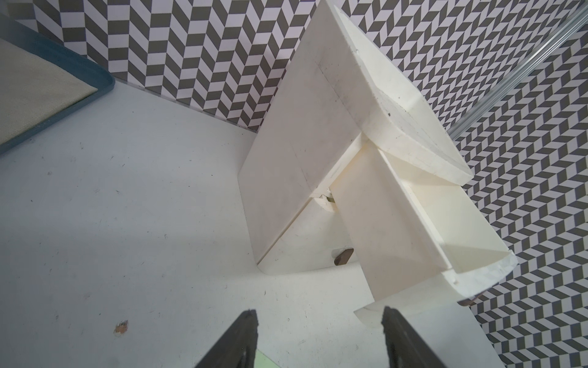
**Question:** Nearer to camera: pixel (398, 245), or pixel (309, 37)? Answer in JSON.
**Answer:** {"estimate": "pixel (398, 245)"}

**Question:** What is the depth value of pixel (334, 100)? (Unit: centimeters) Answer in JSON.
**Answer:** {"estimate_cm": 19.6}

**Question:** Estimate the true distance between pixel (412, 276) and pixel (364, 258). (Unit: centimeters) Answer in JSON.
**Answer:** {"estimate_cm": 4.0}

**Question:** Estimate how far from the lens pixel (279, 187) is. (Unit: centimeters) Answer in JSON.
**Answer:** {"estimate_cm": 26.1}

